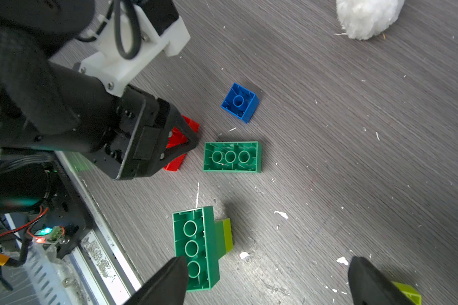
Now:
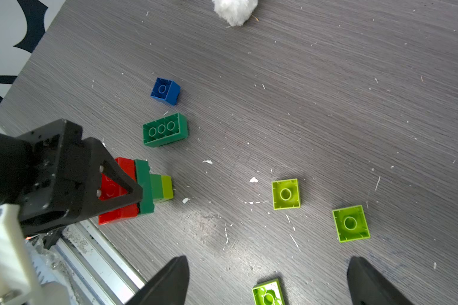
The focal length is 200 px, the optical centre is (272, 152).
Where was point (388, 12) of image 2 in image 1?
out of view
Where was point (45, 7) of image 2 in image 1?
out of view
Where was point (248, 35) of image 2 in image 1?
[365, 54]
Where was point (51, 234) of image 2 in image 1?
[67, 242]
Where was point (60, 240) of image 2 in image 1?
[76, 250]
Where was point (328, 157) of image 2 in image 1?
[457, 267]
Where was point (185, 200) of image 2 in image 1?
[244, 255]
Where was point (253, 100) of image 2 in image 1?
[358, 150]
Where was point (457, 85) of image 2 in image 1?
out of view
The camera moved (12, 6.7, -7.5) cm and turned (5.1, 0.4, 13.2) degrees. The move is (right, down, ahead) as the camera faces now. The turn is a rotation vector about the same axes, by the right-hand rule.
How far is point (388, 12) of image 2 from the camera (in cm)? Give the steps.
Same point in image 1: out of view, so can't triangulate
Depth ≈ 27.2 cm
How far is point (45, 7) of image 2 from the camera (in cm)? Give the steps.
Same point in image 1: out of view, so can't triangulate
Depth ≈ 46.2 cm
